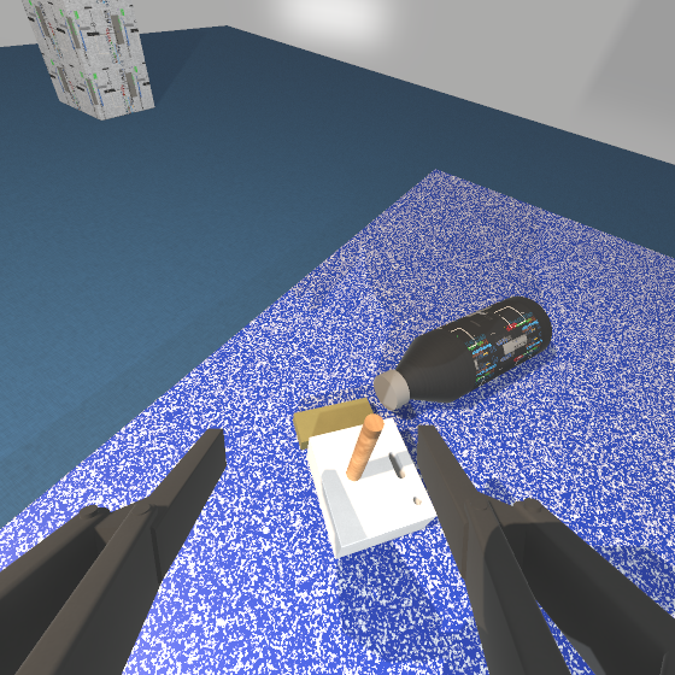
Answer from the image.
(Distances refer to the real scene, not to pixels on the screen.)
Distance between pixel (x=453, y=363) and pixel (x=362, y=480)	115 millimetres
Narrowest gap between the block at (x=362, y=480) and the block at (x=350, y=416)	6 millimetres
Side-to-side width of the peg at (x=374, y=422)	11 millimetres
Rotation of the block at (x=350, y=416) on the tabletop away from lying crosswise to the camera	18 degrees
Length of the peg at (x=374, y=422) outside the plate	70 millimetres
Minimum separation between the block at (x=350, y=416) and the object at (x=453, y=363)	8 millimetres
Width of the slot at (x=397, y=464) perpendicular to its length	7 millimetres
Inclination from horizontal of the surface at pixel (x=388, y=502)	0 degrees
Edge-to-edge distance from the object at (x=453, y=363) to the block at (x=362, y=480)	10 millimetres
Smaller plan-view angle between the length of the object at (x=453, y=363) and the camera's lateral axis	32 degrees
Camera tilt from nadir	42 degrees
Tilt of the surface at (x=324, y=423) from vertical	90 degrees
